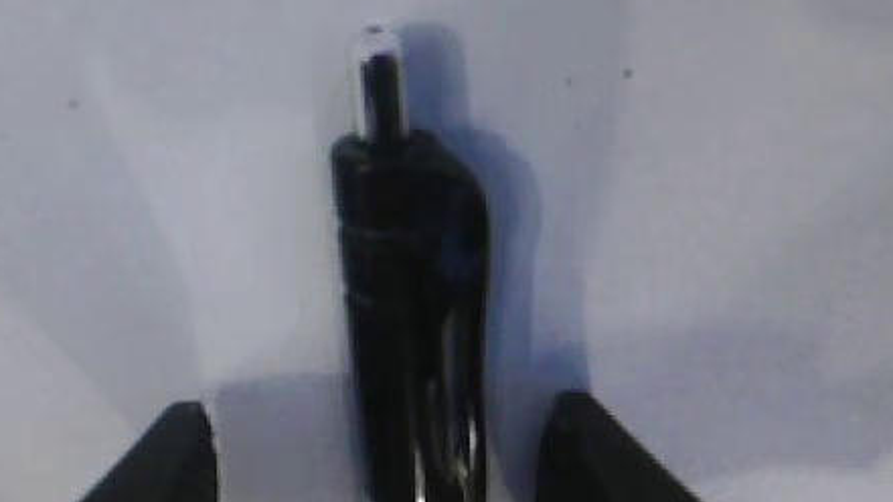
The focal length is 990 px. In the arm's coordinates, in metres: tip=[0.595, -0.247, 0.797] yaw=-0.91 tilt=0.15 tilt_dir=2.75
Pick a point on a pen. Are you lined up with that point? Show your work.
Pen: at (410, 203)
Where the gripper would land: (370, 428)
Gap right in the picture ≈ 0.005 m
Gap up in the picture ≈ 0.036 m
Picture right, in the arm's axes = (cos(yaw), sin(yaw)) = (cos(-0.91), sin(-0.91)) = (0.614, -0.790)
Picture up, in the arm's axes = (-sin(yaw), cos(yaw)) = (0.790, 0.614)
Move = gap right * picture right + gap up * picture up = 0.005 * (0.614, -0.790) + 0.036 * (0.790, 0.614) = (0.032, 0.018) m
Target = tip + move = (0.595, -0.247) + (0.032, 0.018) = (0.627, -0.229) m
Length of the move = sqrt(0.032^2 + 0.018^2) = 0.037 m
Lined up (within 0.02 m)? 0.037 >= 0.02, so no
